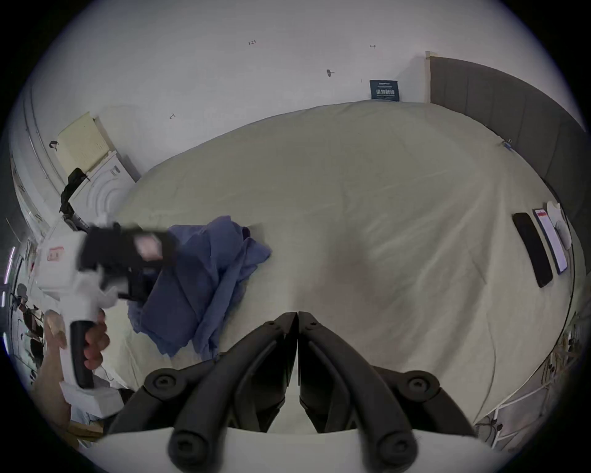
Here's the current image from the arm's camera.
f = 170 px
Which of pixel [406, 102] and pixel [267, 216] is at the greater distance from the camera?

pixel [406, 102]

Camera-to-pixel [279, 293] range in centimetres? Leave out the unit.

19.6

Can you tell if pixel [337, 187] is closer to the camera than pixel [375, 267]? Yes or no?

no

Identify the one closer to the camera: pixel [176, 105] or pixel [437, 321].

pixel [437, 321]

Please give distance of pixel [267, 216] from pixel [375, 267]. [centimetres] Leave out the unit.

17.5

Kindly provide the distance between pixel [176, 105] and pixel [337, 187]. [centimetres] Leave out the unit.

117.3

